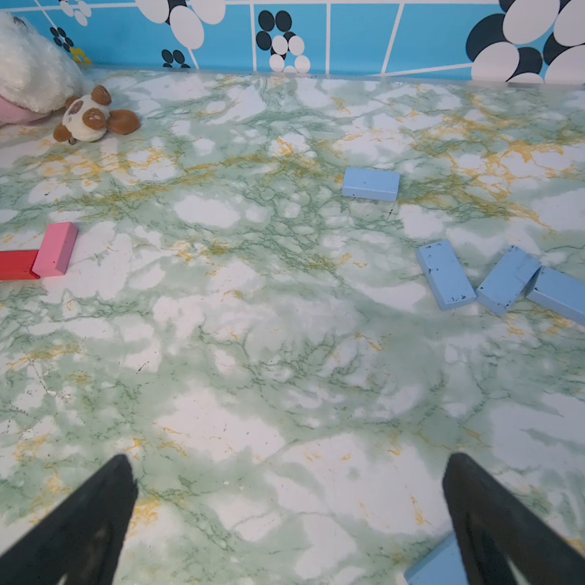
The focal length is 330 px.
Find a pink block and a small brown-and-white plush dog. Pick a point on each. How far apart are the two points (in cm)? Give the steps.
Pink block: at (59, 238), depth ≈ 37.4 cm
Small brown-and-white plush dog: at (88, 118), depth ≈ 43.7 cm
Difference across the image ≈ 15.9 cm
Depth difference = 43.7 − 37.4 = 6.3 cm
Distance = √(difference across the image² + depth difference²) = √(15.9² + 6.3²) = 17.1 cm
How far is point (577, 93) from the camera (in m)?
0.41
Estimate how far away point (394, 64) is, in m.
0.48
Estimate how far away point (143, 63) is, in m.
0.58
